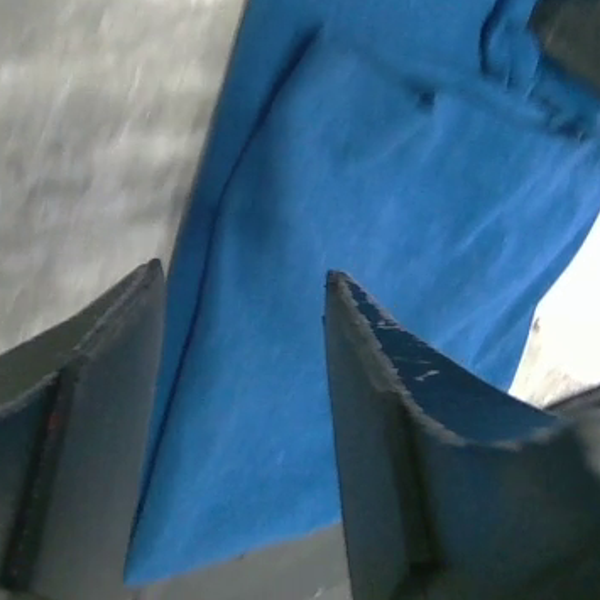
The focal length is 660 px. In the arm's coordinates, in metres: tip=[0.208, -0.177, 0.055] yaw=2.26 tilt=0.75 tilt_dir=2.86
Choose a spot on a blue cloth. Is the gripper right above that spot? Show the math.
Blue cloth: pixel (398, 144)
Where the gripper would land: (144, 203)
Gap right in the image: about 0.080 m
Gap up in the image: about 0.004 m
Image right, in the arm's axes = (cos(yaw), sin(yaw)) = (cos(2.26), sin(2.26)) = (-0.636, 0.772)
Image up, in the arm's axes = (-sin(yaw), cos(yaw)) = (-0.772, -0.636)
Move = gap right * image right + gap up * image up = 0.080 * (-0.636, 0.772) + 0.004 * (-0.772, -0.636) = (-0.054, 0.059) m
New position = tip + move = (0.208, -0.177) + (-0.054, 0.059) = (0.154, -0.118) m
Length of the move = sqrt((-0.054)^2 + 0.059^2) = 0.080 m
Lined up (within 0.02 m)? 0.080 >= 0.02, so no
